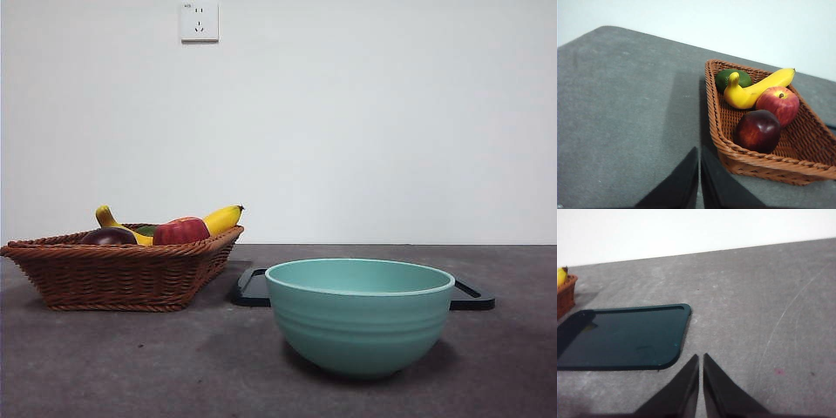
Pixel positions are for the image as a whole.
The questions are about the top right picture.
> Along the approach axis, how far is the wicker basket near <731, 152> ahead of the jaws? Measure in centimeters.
approximately 7.9 cm
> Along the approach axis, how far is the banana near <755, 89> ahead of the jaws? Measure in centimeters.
approximately 26.7 cm
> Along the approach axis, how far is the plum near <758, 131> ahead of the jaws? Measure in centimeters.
approximately 13.3 cm
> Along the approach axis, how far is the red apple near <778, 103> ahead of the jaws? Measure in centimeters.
approximately 20.2 cm
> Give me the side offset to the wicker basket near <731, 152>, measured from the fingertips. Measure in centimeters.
right: 3.4 cm
